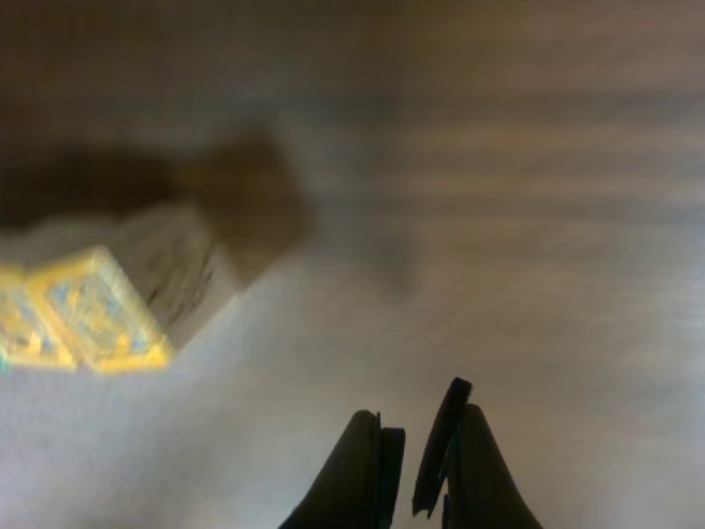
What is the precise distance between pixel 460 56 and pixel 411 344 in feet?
0.243

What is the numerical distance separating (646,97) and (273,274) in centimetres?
9.8

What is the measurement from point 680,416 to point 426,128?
0.093 meters

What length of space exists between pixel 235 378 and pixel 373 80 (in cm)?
11.3

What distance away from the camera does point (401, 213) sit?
0.111 metres

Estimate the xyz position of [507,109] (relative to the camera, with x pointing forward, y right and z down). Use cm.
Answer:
(9.1, 3.0, -3.0)

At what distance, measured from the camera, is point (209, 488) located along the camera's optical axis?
21.7 centimetres

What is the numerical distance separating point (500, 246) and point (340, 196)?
39 mm

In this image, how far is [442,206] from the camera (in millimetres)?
106

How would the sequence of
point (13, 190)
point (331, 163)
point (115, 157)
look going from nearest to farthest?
1. point (331, 163)
2. point (115, 157)
3. point (13, 190)

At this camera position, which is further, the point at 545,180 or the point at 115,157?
the point at 115,157

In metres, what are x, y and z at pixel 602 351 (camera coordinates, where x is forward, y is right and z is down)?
(0.110, 0.060, 0.021)

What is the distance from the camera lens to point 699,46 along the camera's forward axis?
0.244 ft

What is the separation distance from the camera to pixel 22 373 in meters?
0.222

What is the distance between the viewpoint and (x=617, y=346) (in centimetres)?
10.8

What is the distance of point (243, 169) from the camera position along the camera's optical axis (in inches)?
4.77

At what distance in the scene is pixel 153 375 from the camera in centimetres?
18.6

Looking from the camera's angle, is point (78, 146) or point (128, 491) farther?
point (128, 491)

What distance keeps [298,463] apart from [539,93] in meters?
0.153

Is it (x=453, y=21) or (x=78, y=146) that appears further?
(x=78, y=146)

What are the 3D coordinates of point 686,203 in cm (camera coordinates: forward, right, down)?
(8.7, 6.4, -1.2)

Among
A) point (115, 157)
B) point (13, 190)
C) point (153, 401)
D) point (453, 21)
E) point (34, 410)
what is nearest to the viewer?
point (453, 21)

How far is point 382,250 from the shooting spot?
4.65 inches
